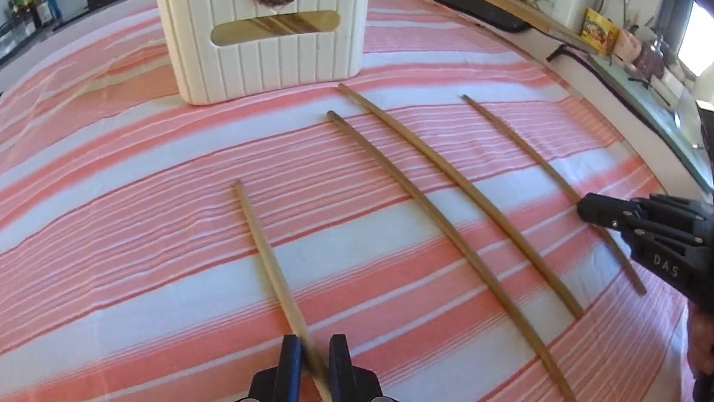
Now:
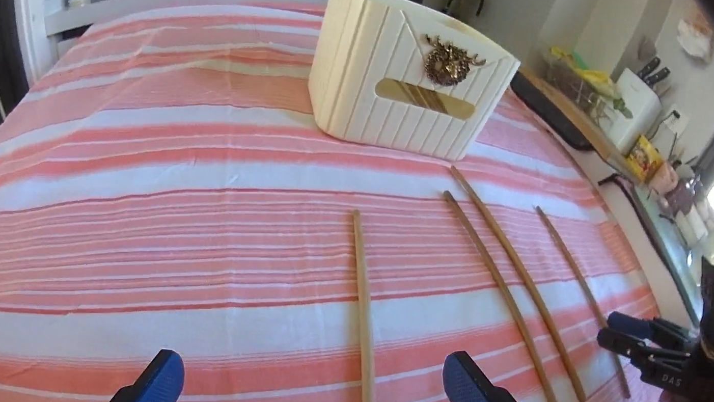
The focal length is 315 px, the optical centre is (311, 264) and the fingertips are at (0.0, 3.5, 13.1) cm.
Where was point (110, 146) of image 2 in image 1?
[12, 202]
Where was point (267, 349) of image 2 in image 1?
[127, 342]
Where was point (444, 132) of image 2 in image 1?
[316, 52]
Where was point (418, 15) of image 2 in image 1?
out of view
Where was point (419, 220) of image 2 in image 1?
[293, 154]
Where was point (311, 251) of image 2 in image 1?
[165, 230]
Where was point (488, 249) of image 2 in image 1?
[391, 159]
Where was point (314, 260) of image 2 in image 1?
[168, 238]
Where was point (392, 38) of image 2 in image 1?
out of view
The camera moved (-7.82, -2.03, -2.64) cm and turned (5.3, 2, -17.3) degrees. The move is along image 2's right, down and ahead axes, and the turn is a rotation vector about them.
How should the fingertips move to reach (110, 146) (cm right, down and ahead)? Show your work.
In image 1: (12, 202)
Lens distortion: too large to triangulate
Estimated depth ≈ 19.7 cm
Right of the camera ≈ -15.7 cm
Down from the camera ≈ -9.2 cm
From the fingertips = (right, down, depth) - fingertips = (-15.7, -9.2, 19.7) - (0.0, 3.5, 13.1) = (-15.7, -12.7, 6.6) cm
If I closed now, would that point be between the fingertips? no
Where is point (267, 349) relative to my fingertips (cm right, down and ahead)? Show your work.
In image 1: (127, 342)
Lens distortion: too large to triangulate
Estimated depth ≈ 14.7 cm
Right of the camera = (x - centre x) × depth / focal length = (267 - 311) × 14.7 / 315 = -2.1 cm
Down from the camera = (y - centre y) × depth / focal length = (349 - 264) × 14.7 / 315 = 4.0 cm
From the fingertips = (right, down, depth) - fingertips = (-2.1, 4.0, 14.7) - (0.0, 3.5, 13.1) = (-2.1, 0.5, 1.6) cm
If I closed now, would that point be between the fingertips? maybe
